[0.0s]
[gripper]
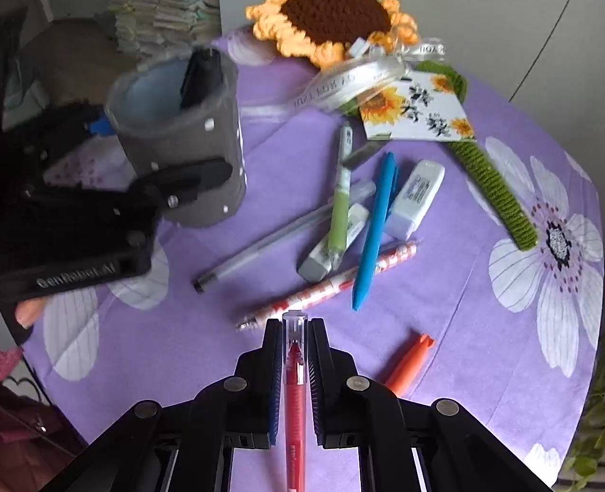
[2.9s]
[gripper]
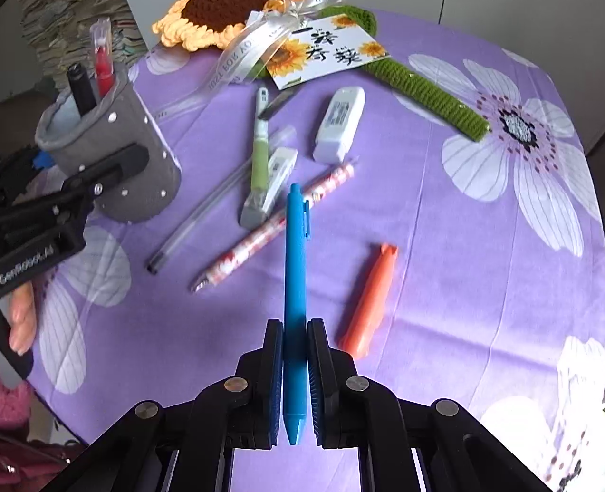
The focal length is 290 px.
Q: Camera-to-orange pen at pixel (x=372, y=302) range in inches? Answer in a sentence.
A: Along the camera's viewing axis, the orange pen at pixel (x=372, y=302) is 6.0 inches out.
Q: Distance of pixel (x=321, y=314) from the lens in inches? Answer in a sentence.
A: Measured from the camera, pixel (x=321, y=314) is 6.4 inches away.
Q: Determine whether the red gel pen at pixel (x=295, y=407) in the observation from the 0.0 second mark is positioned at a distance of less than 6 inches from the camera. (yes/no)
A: yes
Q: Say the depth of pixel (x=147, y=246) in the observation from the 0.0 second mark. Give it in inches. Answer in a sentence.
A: The distance from the camera to pixel (x=147, y=246) in the observation from the 0.0 second mark is 3.8 inches.
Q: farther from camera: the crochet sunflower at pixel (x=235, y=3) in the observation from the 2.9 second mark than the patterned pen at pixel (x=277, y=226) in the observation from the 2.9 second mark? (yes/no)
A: yes
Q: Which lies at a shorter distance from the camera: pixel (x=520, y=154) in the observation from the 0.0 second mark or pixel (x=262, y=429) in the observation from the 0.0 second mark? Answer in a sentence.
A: Between pixel (x=262, y=429) in the observation from the 0.0 second mark and pixel (x=520, y=154) in the observation from the 0.0 second mark, the nearer to the camera turns out to be pixel (x=262, y=429) in the observation from the 0.0 second mark.
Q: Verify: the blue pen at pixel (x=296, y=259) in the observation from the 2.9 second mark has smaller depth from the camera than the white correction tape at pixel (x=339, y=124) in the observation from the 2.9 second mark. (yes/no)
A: yes
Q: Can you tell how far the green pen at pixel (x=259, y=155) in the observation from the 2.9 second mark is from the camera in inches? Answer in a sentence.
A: Measured from the camera, the green pen at pixel (x=259, y=155) in the observation from the 2.9 second mark is 7.4 inches away.
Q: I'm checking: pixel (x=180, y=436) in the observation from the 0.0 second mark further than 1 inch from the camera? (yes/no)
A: yes
